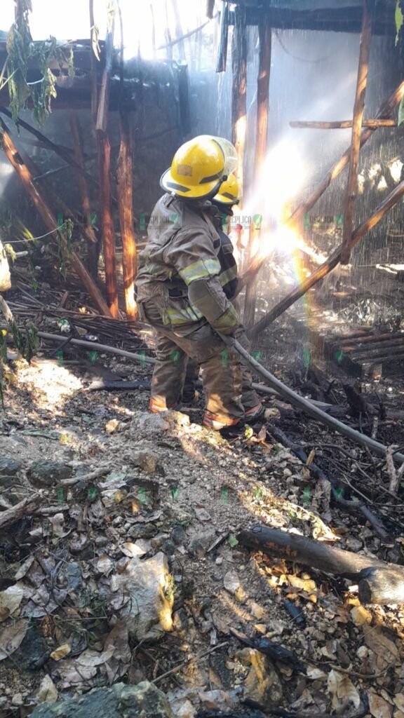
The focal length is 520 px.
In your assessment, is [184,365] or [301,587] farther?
[184,365]

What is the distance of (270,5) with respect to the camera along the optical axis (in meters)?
5.80

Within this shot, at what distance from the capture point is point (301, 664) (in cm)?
239

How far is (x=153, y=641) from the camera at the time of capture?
237 centimetres

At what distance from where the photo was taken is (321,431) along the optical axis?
4680mm

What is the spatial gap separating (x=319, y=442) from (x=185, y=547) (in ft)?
6.16

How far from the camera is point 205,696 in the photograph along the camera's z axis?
2.21 meters

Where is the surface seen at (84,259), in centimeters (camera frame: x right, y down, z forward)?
(-186, -157, 822)

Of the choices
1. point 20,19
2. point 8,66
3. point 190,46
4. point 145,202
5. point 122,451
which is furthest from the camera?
point 190,46

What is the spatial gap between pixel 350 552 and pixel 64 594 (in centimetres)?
148

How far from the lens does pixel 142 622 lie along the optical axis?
237 centimetres

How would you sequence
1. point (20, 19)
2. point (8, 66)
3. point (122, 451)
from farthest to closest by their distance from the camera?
point (8, 66) > point (20, 19) > point (122, 451)

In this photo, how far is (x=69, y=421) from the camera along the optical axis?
459cm

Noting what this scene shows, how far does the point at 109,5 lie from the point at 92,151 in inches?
170

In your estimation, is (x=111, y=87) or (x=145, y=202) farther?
(x=145, y=202)

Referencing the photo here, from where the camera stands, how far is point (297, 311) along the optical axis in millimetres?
8133

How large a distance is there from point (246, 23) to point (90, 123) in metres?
3.86

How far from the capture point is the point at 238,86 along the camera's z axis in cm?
586

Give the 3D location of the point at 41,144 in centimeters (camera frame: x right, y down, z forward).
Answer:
(-246, -328, 797)

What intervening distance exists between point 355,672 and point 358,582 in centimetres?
40

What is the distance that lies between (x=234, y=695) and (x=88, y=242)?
6423mm

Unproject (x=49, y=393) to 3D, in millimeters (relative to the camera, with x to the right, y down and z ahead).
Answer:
(-1504, 335, 5129)

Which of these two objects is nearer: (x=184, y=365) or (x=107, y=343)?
(x=184, y=365)
